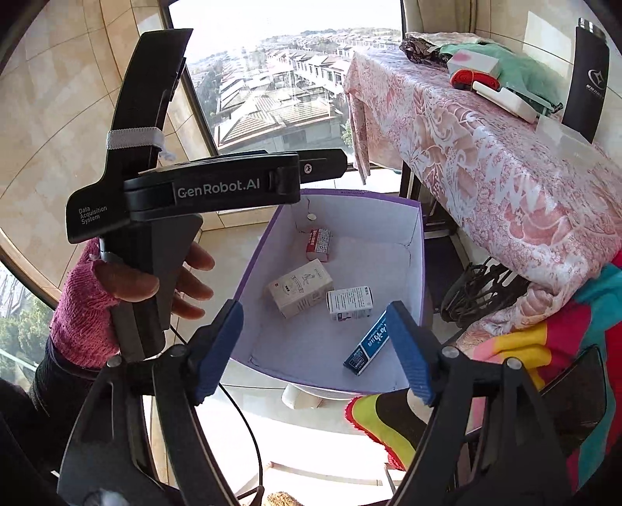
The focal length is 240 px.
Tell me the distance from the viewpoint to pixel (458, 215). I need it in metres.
0.231 m
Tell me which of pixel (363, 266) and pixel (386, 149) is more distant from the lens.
pixel (386, 149)
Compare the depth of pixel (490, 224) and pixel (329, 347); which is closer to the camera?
pixel (490, 224)
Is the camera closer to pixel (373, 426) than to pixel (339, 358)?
yes
